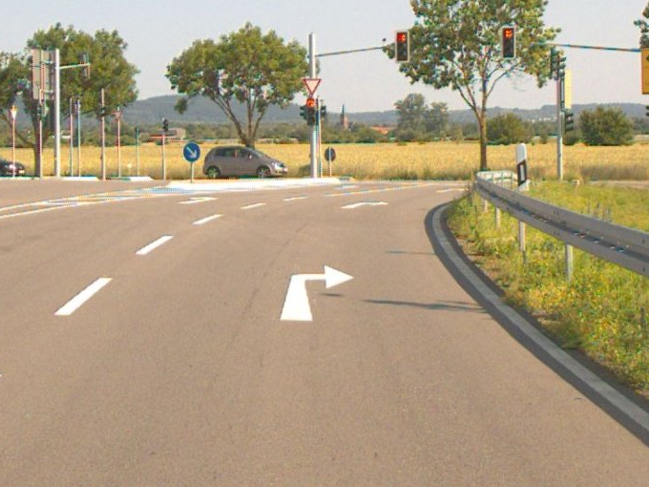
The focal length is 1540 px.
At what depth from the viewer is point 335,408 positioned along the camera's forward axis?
28.0ft

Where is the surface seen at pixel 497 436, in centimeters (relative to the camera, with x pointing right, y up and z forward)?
(86, -91, 774)

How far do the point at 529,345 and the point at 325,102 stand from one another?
56.2m

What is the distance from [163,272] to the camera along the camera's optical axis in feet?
52.9

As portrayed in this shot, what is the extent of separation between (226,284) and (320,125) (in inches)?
1950

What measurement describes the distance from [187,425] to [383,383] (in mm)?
1739

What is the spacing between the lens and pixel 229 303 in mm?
13302

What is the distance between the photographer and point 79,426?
310 inches

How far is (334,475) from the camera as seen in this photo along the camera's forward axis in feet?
22.3

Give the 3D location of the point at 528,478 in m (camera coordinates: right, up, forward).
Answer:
(0.90, -0.98, 6.91)

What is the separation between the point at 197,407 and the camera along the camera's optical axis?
8422mm

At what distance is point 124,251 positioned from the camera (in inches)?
739

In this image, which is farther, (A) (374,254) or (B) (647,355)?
(A) (374,254)

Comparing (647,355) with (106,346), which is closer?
(647,355)

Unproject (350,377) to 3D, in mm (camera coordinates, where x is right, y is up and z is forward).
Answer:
(161, -776, 9522)

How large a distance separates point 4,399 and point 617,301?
546 centimetres

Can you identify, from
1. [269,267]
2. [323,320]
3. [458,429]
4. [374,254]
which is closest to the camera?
[458,429]

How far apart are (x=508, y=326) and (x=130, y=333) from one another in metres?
2.93

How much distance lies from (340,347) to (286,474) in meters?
3.84

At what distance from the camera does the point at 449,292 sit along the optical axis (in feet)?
47.7

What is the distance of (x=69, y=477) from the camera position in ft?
22.1

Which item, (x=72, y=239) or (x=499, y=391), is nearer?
(x=499, y=391)

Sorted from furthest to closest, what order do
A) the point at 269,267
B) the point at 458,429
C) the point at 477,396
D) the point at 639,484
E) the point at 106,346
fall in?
the point at 269,267, the point at 106,346, the point at 477,396, the point at 458,429, the point at 639,484
